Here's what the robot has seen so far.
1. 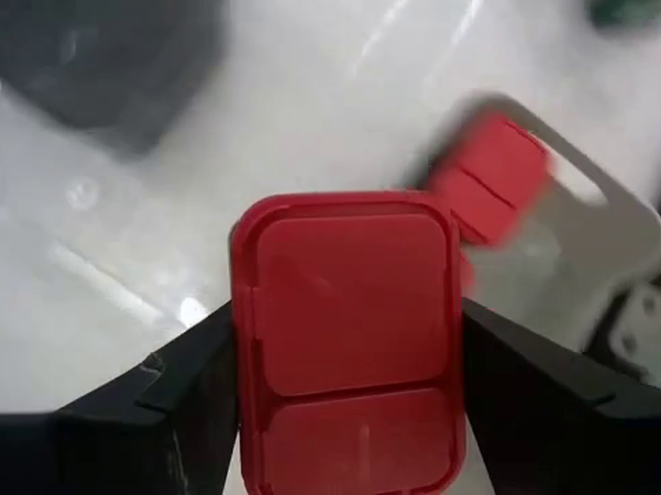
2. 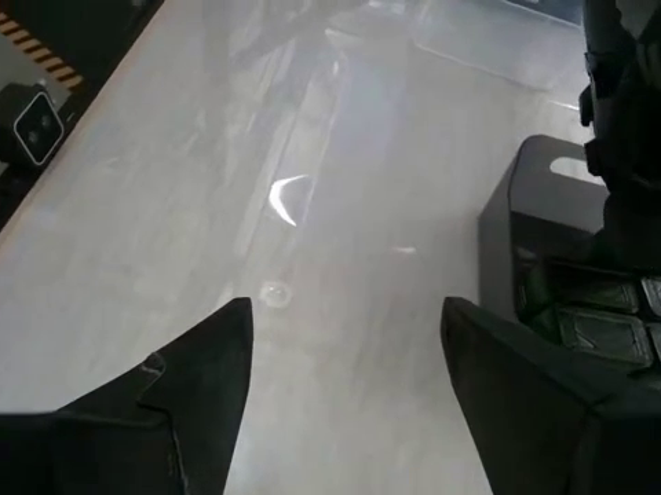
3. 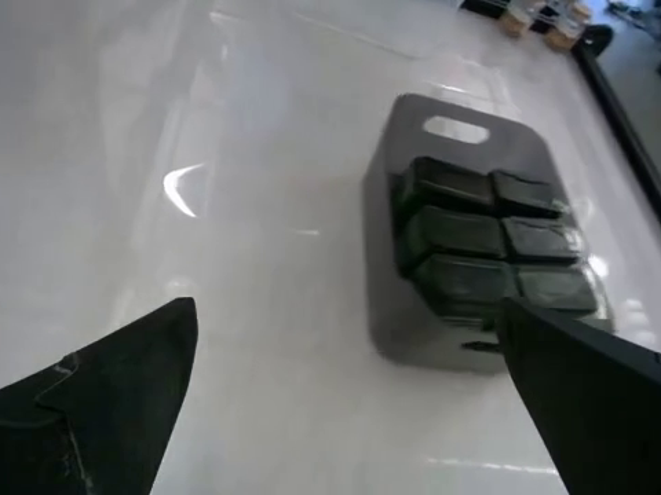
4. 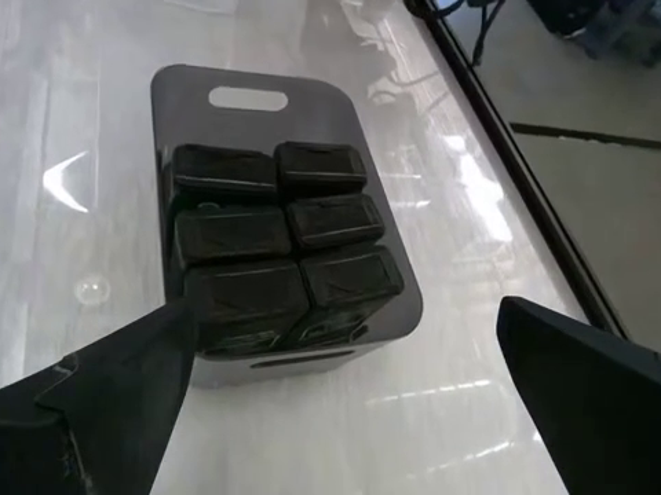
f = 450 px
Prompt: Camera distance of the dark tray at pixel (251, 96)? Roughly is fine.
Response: 314 mm

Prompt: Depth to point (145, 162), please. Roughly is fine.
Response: 335 mm

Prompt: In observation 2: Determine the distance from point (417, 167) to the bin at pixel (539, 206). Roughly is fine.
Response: 124 mm

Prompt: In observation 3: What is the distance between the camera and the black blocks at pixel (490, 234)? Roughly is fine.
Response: 287 mm

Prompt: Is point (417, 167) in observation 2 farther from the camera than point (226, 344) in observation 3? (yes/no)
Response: yes

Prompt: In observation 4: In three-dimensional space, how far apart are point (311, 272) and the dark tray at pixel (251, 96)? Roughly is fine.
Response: 151 mm

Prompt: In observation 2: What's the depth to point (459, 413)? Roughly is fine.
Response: 308 mm

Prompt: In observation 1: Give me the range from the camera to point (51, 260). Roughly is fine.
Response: 289 mm

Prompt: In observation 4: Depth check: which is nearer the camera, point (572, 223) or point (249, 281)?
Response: point (249, 281)

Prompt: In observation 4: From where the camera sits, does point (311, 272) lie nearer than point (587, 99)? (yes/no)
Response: yes

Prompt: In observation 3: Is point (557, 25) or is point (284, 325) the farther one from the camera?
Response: point (557, 25)

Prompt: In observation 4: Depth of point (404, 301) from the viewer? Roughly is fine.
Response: 251 mm

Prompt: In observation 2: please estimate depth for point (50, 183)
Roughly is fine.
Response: 340 mm

